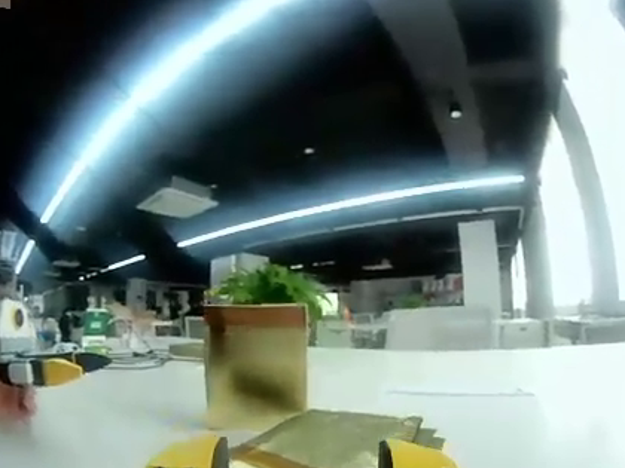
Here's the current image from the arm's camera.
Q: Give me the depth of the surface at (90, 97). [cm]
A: 218 cm.
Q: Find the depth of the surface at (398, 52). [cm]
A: 221 cm.
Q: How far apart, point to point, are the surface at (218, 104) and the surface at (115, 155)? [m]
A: 1.47 m.
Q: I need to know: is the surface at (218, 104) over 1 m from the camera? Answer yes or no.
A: Yes.
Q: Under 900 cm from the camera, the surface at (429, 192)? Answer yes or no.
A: Yes.
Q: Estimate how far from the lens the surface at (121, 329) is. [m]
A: 1.21 m.
